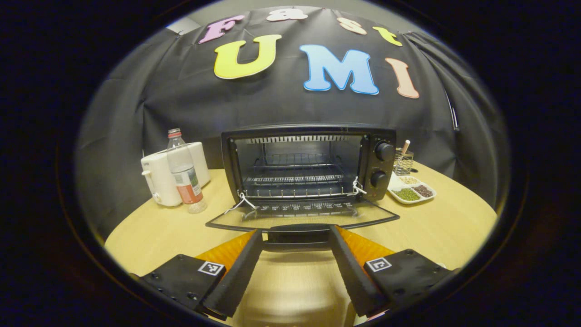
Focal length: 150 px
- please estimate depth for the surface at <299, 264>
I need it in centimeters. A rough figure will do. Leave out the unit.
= 18
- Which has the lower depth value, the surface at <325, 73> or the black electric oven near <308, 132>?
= black electric oven near <308, 132>
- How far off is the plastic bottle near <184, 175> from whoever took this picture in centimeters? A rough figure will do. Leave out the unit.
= 27
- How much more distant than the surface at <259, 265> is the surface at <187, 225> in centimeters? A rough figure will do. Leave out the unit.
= 8
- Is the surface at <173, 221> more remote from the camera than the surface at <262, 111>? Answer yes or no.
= no
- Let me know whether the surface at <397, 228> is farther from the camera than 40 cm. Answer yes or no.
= no
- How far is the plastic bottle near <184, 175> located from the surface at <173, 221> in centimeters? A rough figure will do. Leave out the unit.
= 15
